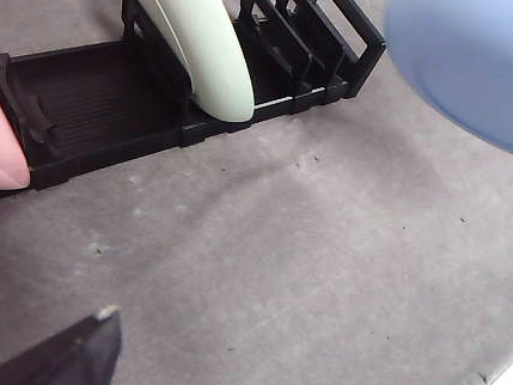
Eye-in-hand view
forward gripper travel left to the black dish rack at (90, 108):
13.7 in
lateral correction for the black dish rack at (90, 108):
left
